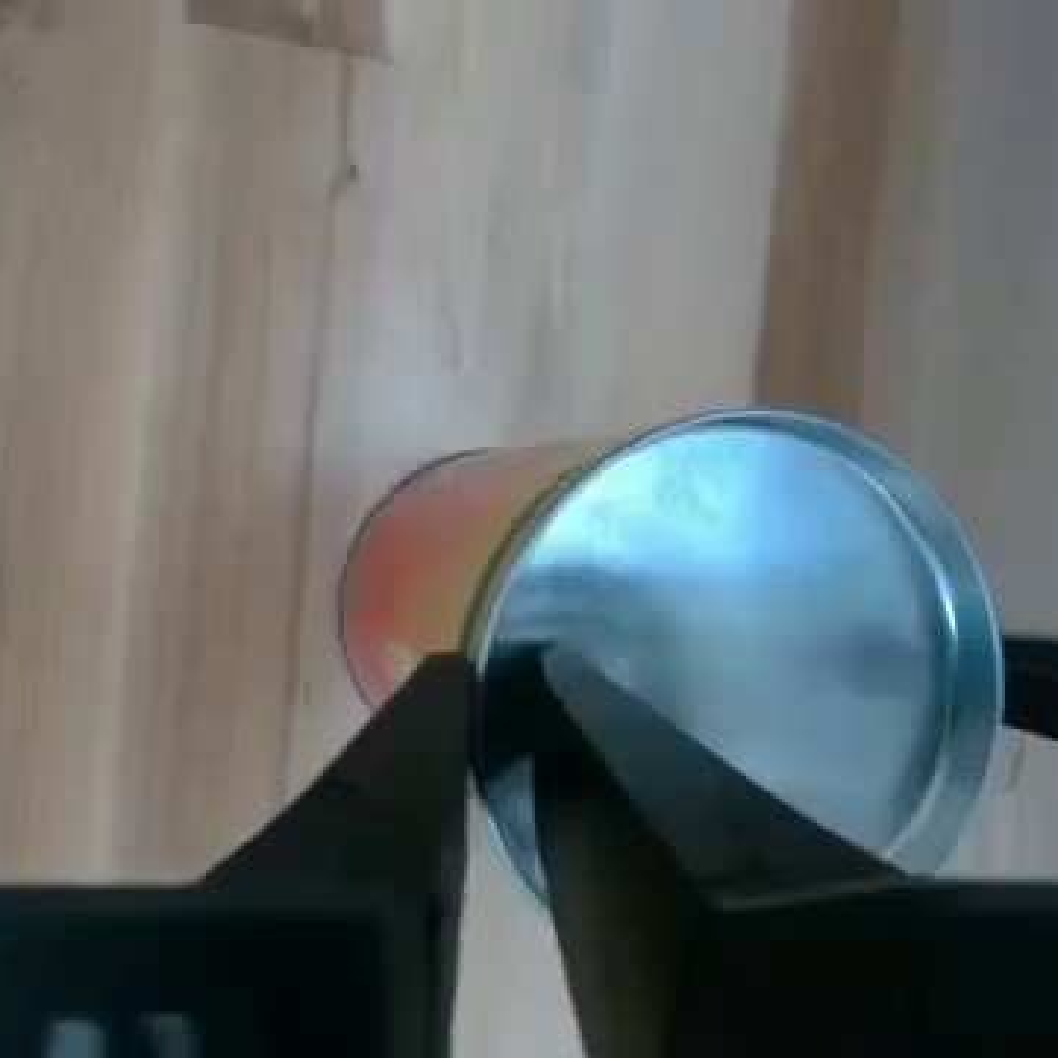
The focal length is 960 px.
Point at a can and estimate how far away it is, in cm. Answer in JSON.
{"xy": [724, 548], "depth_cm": 11.9}
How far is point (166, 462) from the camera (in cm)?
17.4
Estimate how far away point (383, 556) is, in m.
0.161
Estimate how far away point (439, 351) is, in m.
0.184
